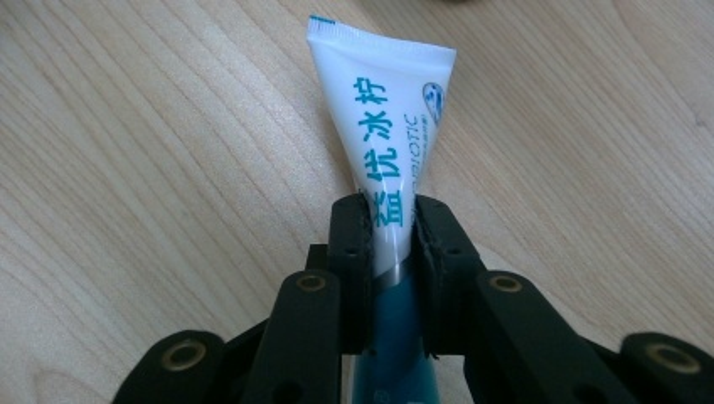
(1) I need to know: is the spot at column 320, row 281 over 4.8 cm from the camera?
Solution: Yes
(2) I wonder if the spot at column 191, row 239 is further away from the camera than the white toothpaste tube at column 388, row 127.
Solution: Yes
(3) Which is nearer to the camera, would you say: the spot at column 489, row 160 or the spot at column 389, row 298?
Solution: spot at column 389, row 298
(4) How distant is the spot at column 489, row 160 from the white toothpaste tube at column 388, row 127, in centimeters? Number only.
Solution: 5.4
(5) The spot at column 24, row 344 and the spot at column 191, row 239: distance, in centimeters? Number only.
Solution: 5.4
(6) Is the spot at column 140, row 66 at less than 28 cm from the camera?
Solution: Yes
